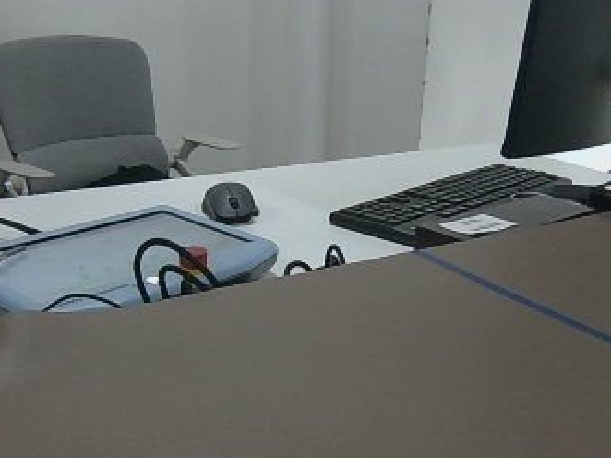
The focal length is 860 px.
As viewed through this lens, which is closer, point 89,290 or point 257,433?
point 257,433

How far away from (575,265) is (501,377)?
0.229m

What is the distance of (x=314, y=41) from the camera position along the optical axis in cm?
239.7

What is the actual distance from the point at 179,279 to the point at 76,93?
1.424 m

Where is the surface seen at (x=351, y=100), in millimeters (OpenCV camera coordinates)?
(126, -344, 2348)

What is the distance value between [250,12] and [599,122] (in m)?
1.733

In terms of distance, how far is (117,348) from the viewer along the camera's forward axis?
523 mm

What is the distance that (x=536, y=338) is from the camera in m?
0.552

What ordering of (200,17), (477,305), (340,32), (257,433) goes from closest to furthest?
1. (257,433)
2. (477,305)
3. (340,32)
4. (200,17)

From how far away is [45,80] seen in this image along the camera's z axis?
1970 mm

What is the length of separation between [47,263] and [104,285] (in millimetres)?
90

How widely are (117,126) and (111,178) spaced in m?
0.127

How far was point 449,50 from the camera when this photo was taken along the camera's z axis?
7.167ft

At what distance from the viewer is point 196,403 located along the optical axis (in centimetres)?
46.0

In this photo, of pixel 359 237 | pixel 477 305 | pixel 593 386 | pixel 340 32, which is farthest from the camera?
pixel 340 32

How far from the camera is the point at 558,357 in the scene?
52.8cm

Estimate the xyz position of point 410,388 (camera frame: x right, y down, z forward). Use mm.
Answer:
(60, 91, 482)

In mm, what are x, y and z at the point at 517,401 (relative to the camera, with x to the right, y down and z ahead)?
(119, 97, 471)

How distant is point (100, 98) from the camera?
6.758 feet

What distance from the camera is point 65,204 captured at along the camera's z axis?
44.27 inches

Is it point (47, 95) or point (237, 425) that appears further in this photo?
point (47, 95)

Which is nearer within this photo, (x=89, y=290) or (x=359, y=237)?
(x=89, y=290)

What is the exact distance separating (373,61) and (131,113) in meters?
0.637
